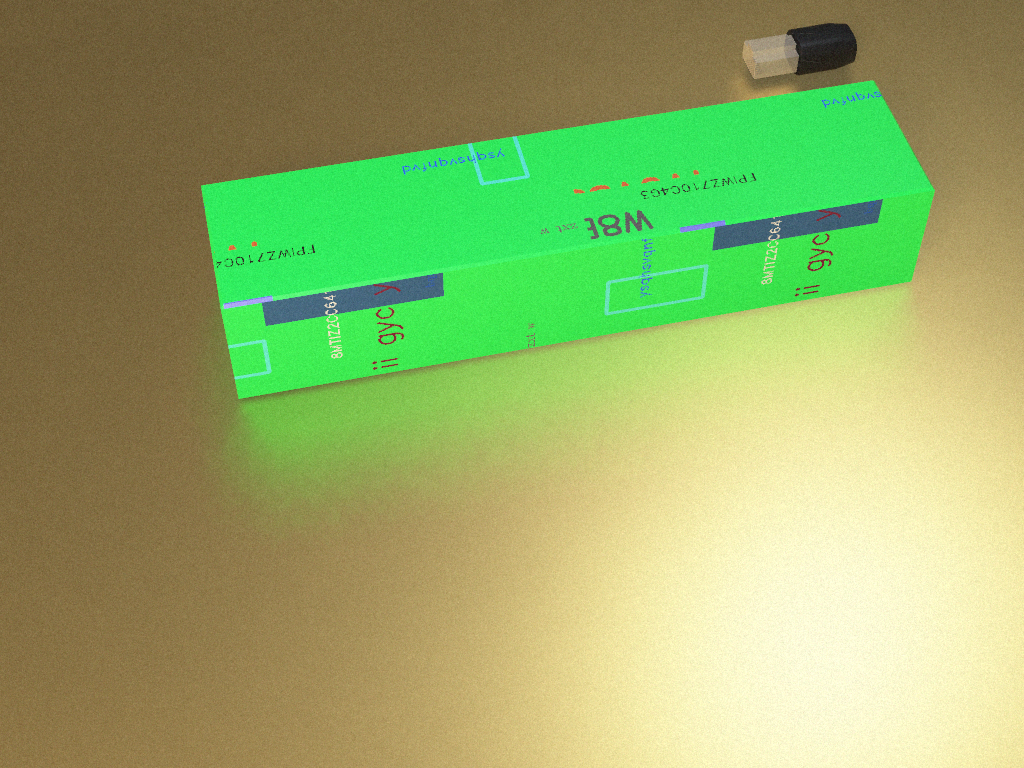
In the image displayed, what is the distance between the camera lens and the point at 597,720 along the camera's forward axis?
0.410m

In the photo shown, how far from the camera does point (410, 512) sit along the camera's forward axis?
449mm

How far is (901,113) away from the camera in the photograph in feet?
1.800

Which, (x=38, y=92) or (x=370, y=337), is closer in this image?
(x=370, y=337)

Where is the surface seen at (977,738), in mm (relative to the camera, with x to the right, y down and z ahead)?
(111, 84, 407)

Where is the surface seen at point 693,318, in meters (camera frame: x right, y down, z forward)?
(0.052, -0.019, 0.491)

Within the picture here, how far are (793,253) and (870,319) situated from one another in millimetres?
33

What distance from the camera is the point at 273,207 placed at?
46.7cm

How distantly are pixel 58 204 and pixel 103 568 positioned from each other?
0.137m

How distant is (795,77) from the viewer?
22.05 inches

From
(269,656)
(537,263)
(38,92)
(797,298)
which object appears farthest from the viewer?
(38,92)

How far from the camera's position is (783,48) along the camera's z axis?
0.553 m

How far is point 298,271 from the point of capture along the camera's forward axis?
45.2 centimetres

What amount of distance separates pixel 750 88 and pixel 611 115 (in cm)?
4.8

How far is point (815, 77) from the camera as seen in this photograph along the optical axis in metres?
0.560

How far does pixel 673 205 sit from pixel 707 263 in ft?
0.064

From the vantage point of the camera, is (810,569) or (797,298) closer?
(810,569)
